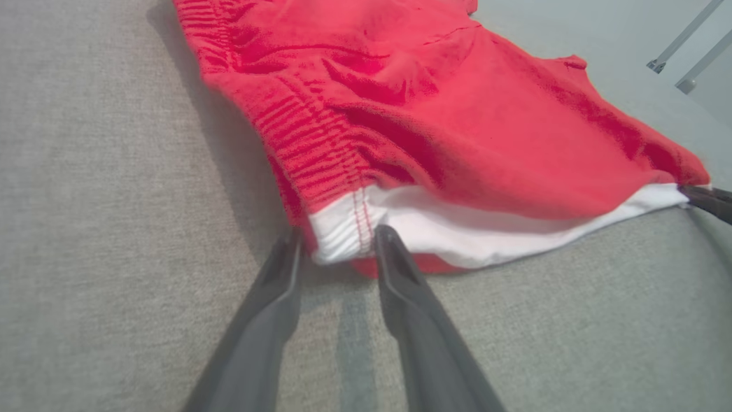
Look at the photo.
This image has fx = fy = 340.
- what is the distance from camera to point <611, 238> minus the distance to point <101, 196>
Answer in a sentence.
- Behind point <101, 196>, at a greater camera distance, sits point <611, 238>, by 0.085 metres.
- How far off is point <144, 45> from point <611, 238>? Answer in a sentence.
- Measured in 3D, the distance from point <611, 238> to point <144, 45> is 0.253 metres.
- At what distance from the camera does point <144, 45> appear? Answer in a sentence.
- Relative to the camera, point <144, 45> sits at a depth of 0.150 metres.
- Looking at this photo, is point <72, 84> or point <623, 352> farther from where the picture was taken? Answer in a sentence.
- Comparing point <72, 84> with point <623, 352>, the object at greater depth is point <623, 352>.
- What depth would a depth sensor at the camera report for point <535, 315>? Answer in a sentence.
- The photo places point <535, 315> at a depth of 0.146 metres.
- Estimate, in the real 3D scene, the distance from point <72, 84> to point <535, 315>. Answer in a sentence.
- Between point <72, 84> and point <535, 315>, the distance is 0.205 metres.
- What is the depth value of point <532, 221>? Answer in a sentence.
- By my estimate, point <532, 221> is 0.167 metres from the camera.
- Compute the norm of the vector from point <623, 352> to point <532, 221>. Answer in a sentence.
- The real-world distance between point <623, 352> and point <532, 221> is approximately 0.066 metres.
